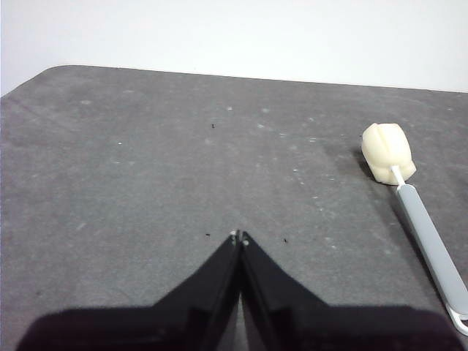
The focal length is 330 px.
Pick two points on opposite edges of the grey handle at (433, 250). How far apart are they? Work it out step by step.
True size ~ 2.0 cm
Edges: (424, 255), (444, 245)
Size in pixels = sqrt((444 - 424)**2 + (255 - 245)**2) = 22 px
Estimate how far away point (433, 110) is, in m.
0.67
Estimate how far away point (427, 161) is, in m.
0.48
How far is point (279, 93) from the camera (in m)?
0.68
